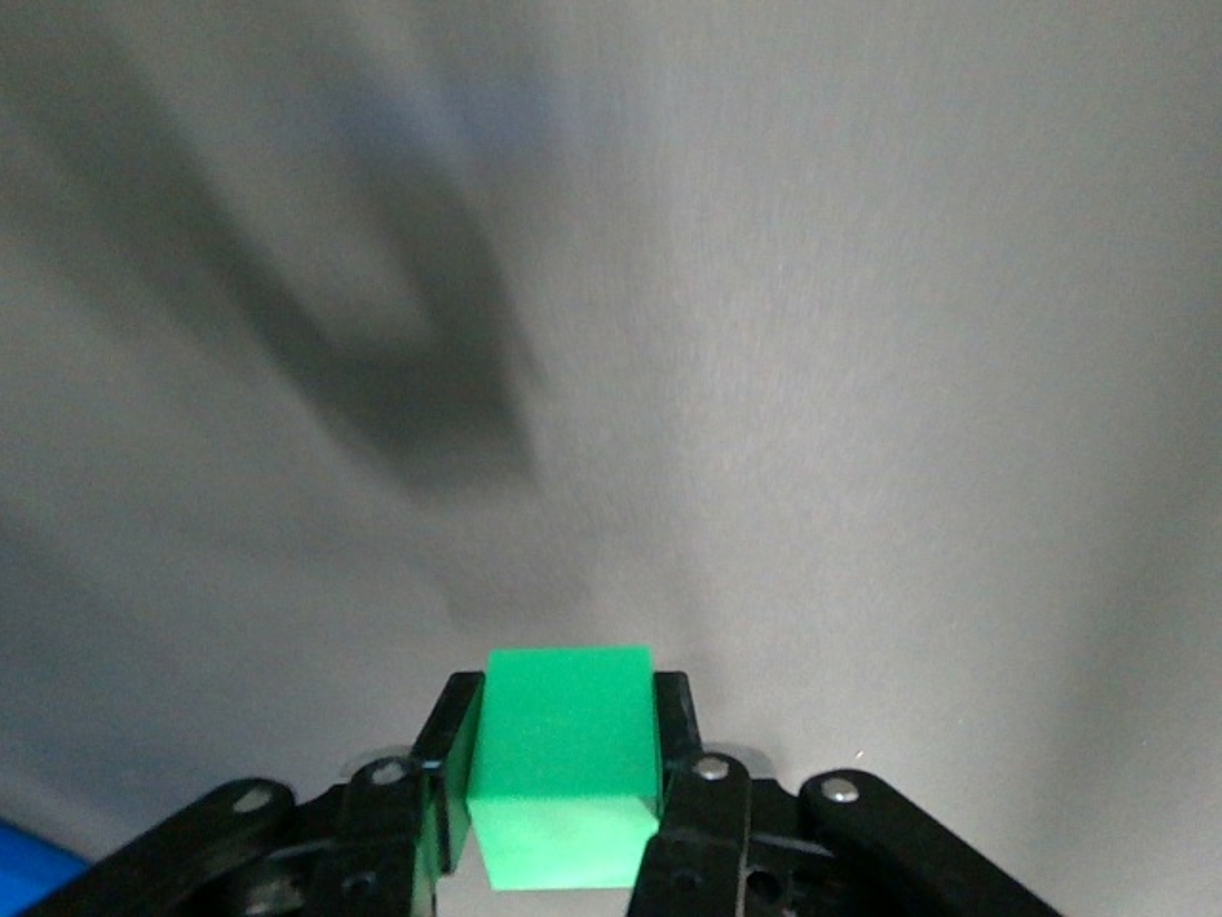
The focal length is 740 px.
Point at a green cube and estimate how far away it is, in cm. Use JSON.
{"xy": [562, 793], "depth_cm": 12.7}
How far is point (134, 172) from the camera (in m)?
0.138
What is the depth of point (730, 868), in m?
0.087
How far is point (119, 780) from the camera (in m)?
0.266
